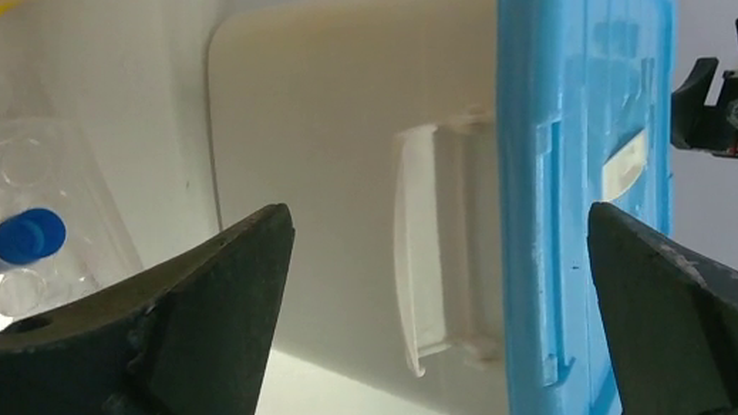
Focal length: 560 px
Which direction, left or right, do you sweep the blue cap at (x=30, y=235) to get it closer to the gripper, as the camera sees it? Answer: right
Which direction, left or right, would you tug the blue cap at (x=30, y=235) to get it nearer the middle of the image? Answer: right
